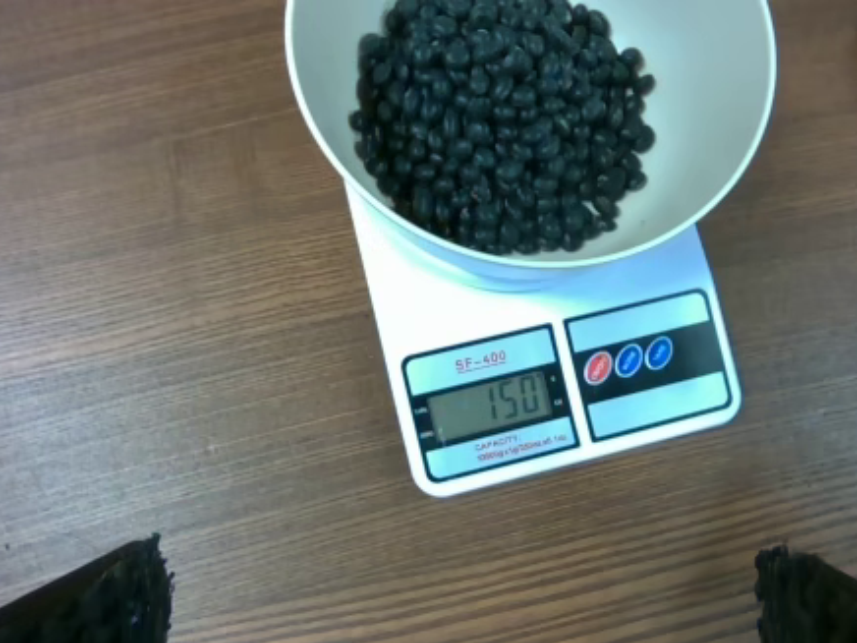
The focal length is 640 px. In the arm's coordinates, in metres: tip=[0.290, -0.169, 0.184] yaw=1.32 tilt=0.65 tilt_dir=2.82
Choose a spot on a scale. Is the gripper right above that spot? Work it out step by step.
Scale: pixel (553, 376)
Where the gripper would land: (451, 515)
Offset right in the picture ≈ 0.043 m
Offset up in the picture ≈ 0.059 m
Picture right, in the arm's axes = (cos(yaw), sin(yaw)) = (cos(1.32), sin(1.32)) = (0.248, 0.969)
Picture up, in the arm's axes = (-sin(yaw), cos(yaw)) = (-0.969, 0.248)
Move = offset right * picture right + offset up * picture up = 0.043 * (0.248, 0.969) + 0.059 * (-0.969, 0.248) = (-0.047, 0.056) m
New position = tip + move = (0.290, -0.169) + (-0.047, 0.056) = (0.243, -0.113) m
Length of the move = sqrt((-0.047)^2 + 0.056^2) = 0.073 m
Lined up (within 0.02 m)? 0.073 >= 0.02, so no
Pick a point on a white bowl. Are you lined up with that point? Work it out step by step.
White bowl: pixel (702, 38)
Where the gripper would land: (451, 515)
Offset right in the picture ≈ 0.095 m
Offset up in the picture ≈ 0.189 m
Picture right, in the arm's axes = (cos(yaw), sin(yaw)) = (cos(1.32), sin(1.32)) = (0.248, 0.969)
Picture up, in the arm's axes = (-sin(yaw), cos(yaw)) = (-0.969, 0.248)
Move = offset right * picture right + offset up * picture up = 0.095 * (0.248, 0.969) + 0.189 * (-0.969, 0.248) = (-0.160, 0.139) m
New position = tip + move = (0.290, -0.169) + (-0.160, 0.139) = (0.130, -0.030) m
Length of the move = sqrt((-0.160)^2 + 0.139^2) = 0.212 m
Lined up (within 0.02 m)? 0.212 >= 0.02, so no
